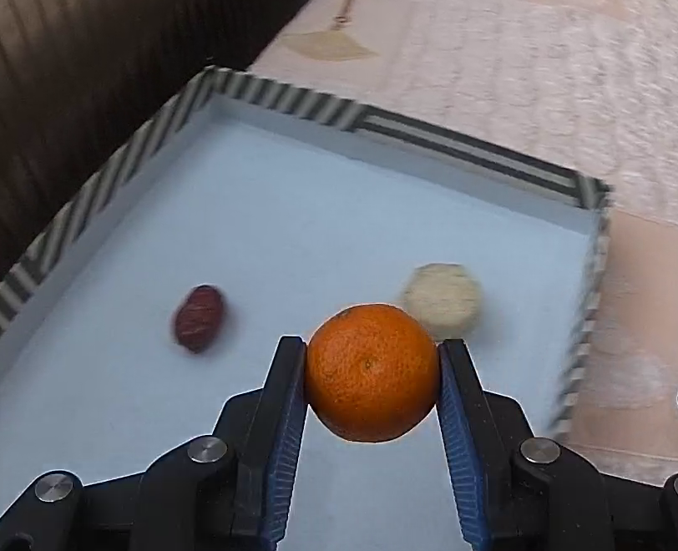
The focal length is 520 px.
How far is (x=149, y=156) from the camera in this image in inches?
9.87

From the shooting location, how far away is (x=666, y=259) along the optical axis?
0.748ft

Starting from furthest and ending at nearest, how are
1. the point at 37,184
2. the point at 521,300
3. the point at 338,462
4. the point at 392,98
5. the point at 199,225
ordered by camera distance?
the point at 37,184
the point at 392,98
the point at 199,225
the point at 521,300
the point at 338,462

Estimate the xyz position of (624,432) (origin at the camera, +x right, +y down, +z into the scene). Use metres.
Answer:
(0.116, 0.067, 0.182)

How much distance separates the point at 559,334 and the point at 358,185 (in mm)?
123

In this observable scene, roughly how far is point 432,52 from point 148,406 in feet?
0.95

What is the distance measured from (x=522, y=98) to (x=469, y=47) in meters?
0.07

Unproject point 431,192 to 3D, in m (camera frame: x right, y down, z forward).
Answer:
(0.047, -0.042, 0.255)

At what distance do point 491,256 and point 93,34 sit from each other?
342 mm

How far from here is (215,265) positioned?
235 mm

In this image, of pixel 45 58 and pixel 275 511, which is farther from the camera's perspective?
pixel 45 58

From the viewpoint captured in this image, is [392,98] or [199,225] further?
[392,98]

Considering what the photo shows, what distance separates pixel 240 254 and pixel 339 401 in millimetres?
142

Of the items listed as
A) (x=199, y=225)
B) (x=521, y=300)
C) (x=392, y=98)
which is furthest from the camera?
(x=392, y=98)

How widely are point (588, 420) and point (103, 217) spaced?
0.24 m

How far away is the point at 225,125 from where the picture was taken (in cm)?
28.8

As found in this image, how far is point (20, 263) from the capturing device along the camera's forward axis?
195mm

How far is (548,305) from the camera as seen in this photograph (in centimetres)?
21.6

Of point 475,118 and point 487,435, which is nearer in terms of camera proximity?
point 487,435

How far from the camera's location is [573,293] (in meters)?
0.22

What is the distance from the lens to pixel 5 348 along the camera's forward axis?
198 millimetres

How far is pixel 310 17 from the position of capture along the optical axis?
1.206 ft

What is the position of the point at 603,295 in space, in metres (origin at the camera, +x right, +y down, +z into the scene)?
(0.123, 0.011, 0.219)
